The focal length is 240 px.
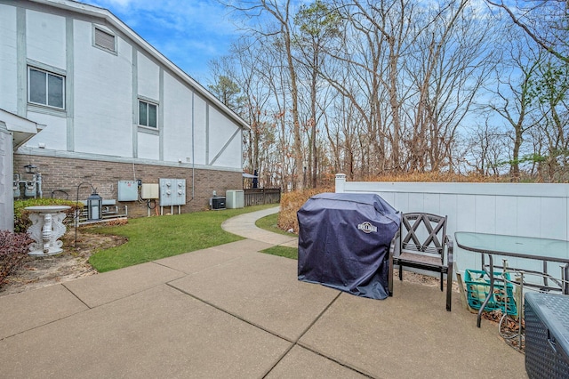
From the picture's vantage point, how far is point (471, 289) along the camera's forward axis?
3006mm

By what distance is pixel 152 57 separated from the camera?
1112cm

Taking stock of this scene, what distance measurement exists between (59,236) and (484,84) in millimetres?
15098

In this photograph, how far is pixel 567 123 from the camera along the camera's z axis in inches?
347

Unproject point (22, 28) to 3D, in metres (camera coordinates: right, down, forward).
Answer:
(-8.32, -5.13, 7.75)

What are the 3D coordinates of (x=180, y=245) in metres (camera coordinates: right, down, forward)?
(-2.39, 1.30, 5.62)

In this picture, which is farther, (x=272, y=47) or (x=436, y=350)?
(x=272, y=47)

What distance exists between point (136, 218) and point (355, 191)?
949 centimetres

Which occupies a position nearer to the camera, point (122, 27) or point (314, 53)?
point (122, 27)

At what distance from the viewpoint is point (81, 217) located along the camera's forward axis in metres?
8.48

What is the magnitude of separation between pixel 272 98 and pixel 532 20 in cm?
1757

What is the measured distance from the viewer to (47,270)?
13.2 ft

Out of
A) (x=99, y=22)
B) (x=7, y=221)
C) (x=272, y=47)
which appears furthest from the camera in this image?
(x=272, y=47)

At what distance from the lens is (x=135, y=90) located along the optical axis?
34.3ft

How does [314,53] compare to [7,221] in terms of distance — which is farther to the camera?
[314,53]

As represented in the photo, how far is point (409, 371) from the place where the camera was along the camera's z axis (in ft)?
6.06

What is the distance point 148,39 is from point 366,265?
13.5 metres

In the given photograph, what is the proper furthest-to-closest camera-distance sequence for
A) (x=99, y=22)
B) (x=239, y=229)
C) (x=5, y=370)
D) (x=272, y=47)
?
1. (x=272, y=47)
2. (x=99, y=22)
3. (x=239, y=229)
4. (x=5, y=370)

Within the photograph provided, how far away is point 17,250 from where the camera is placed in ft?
11.4

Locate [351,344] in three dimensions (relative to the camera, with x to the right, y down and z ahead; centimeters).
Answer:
(60, 138, 217)

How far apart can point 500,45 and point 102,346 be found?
1368cm

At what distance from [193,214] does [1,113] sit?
7395 millimetres

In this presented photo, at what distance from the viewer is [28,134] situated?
5648 millimetres
